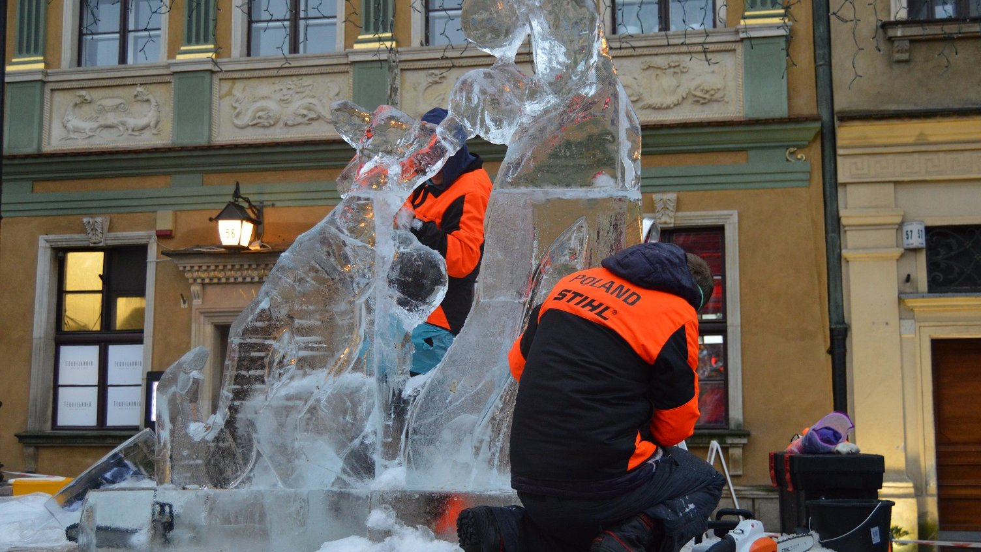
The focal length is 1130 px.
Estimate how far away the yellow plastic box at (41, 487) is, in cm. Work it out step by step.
Edge pixels: (11, 482), (70, 481)
Actual size: about 36.6 cm
Size in pixels = sqrt((70 - 11)^2 + (482 - 481)^2) = 59 px
Distance = focal length * actual size / size in pixels = 1130 * 36.6 / 59 = 701.0 cm
